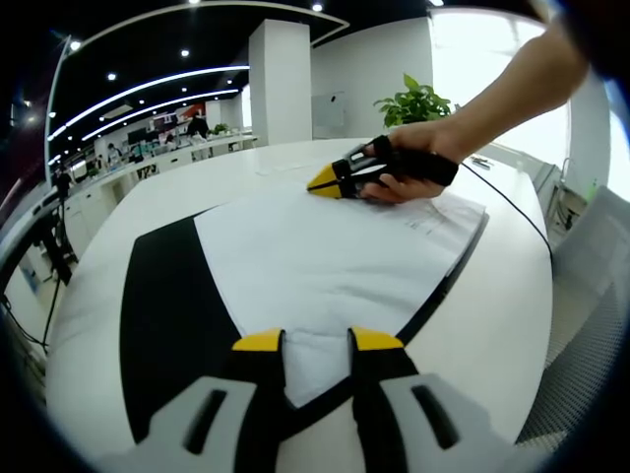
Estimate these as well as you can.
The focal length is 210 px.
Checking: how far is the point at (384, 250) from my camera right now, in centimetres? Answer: 18.8 cm
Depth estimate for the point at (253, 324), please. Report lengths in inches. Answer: 5.1 in
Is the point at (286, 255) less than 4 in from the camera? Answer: no
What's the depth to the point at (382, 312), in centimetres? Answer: 13.1 cm
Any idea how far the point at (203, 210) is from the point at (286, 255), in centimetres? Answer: 20.7 cm
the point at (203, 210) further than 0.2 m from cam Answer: yes
